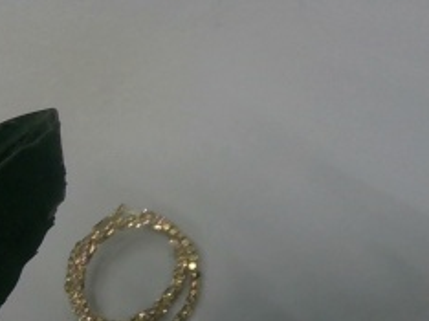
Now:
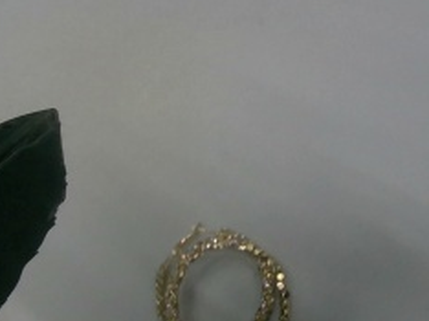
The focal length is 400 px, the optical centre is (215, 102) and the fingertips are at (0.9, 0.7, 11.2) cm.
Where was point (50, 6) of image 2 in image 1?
[20, 8]
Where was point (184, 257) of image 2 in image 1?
[97, 232]
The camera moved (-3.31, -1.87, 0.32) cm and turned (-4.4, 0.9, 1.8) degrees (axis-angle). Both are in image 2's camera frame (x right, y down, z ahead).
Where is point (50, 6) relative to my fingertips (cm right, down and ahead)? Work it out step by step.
Same point in image 1: (20, 8)
Lens distortion: small
Without the rotation = (20, 8) rotated by (4.4, -0.9, -1.8) degrees = (5, -19)
Shift in x = 5 - 50 = -45 px
Pixels from centre = 5 - 215 = -210 px
Depth = (focal length × move right - pixels from centre × move ahead) / shift = (400 × (-3.31) - (-210) × 0.32) / (-45) = (-1324 - (-67.2)) / (-45) = -1256.8 / (-45) = 27.9 cm
Right of the camera = (x - centre x) × depth / focal length = (50 - 215) × 27.9 / 400 = -11.5 cm
Down from the camera = (y - centre y) × depth / focal length = (6 - 102) × 27.9 / 400 = -6.7 cm
From the fingertips = (right, down, depth) - fingertips = (-11.5, -6.7, 27.9) - (0.9, 0.7, 11.2) = (-12.4, -7.4, 16.7) cm
Between the fingers? no
